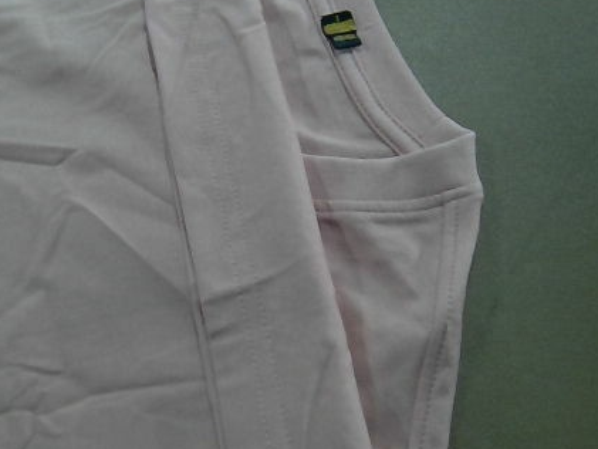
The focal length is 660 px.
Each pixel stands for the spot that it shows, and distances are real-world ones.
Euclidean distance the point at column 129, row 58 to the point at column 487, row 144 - 5.4 in
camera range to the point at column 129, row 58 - 10.0 in
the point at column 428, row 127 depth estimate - 9.2 in
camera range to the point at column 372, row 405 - 7.9 in
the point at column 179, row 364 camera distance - 8.2 in
